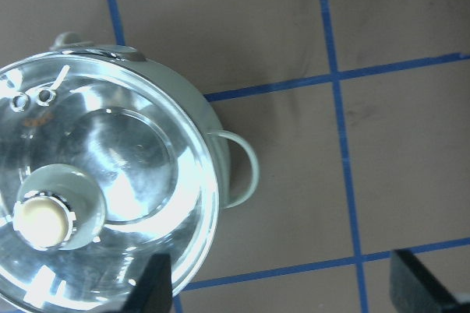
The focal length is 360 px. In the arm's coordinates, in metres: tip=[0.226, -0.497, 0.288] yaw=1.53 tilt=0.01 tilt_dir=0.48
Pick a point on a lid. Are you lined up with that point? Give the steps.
Lid: at (107, 178)
Spot straight below the gripper: (260, 150)
Offset right in the picture ≈ -0.170 m
Offset up in the picture ≈ -0.021 m
Picture right, in the arm's axes = (cos(yaw), sin(yaw)) = (cos(1.53), sin(1.53)) = (0.041, 0.999)
Picture up, in the arm's axes = (-sin(yaw), cos(yaw)) = (-0.999, 0.041)
Move = offset right × picture right + offset up × picture up = -0.170 × (0.041, 0.999) + (-0.021) × (-0.999, 0.041) = (0.014, -0.171) m
New position = tip + move = (0.226, -0.497) + (0.014, -0.171) = (0.240, -0.668) m
Length of the move = √(0.014² + (-0.171)²) = 0.172 m
Lined up (within 0.02 m)? 0.172 ≥ 0.02, so no
